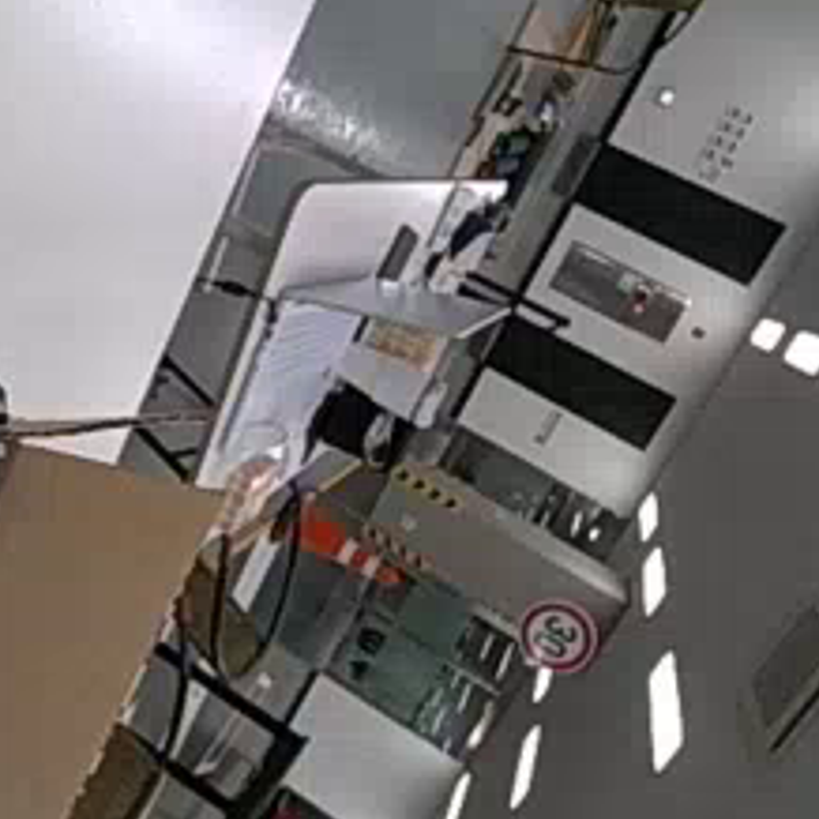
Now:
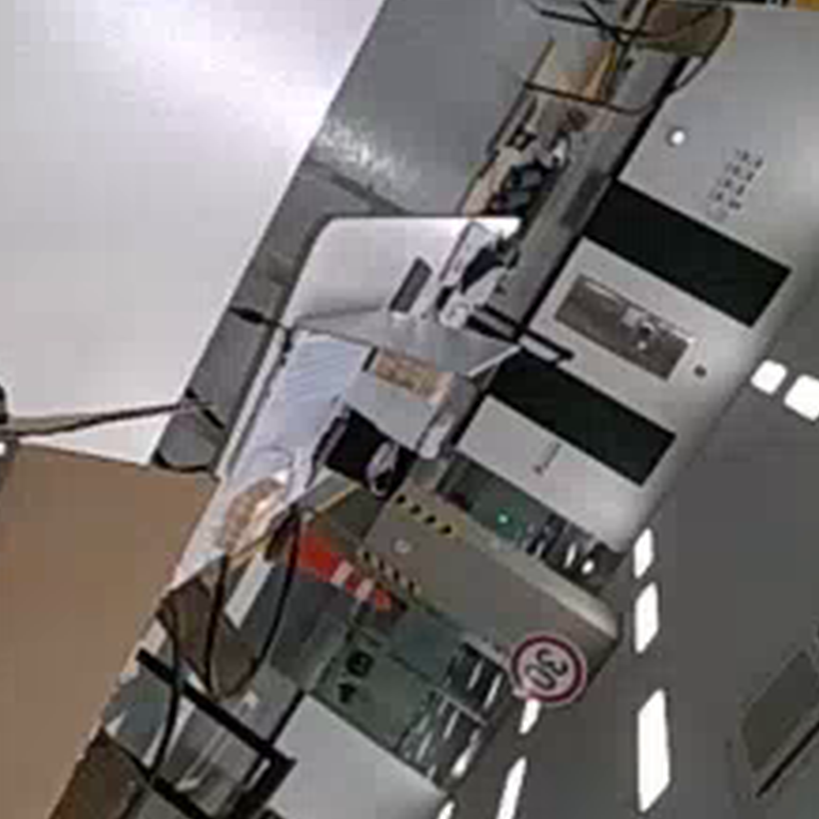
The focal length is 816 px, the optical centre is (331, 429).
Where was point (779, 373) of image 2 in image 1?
[777, 331]
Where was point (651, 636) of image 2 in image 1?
[660, 600]
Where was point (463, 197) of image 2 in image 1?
[452, 166]
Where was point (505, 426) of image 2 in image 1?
[505, 397]
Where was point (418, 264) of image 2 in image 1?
[404, 231]
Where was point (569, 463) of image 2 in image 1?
[570, 432]
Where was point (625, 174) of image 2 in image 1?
[615, 137]
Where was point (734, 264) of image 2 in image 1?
[728, 223]
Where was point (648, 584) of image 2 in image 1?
[654, 548]
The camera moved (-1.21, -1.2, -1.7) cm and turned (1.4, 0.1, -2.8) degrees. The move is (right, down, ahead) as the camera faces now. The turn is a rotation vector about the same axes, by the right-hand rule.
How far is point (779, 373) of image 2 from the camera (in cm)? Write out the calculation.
In image 1: (777, 331)
Lens distortion: small
With the camera's turn undone = (777, 331) rotated by (-1.4, -0.1, 2.8) degrees = (778, 373)
Disparity in x = 778 - 779 = -1 px, too small to triangulate
Depth by eye ~ 828.6 cm
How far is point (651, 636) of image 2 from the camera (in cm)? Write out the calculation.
In image 1: (660, 600)
Lens distortion: small
With the camera's turn undone = (660, 600) rotated by (-1.4, -0.1, 2.8) degrees = (651, 637)
Disparity in y = 637 - 636 = 1 px, too small to triangulate
Depth by eye ~ 683.0 cm
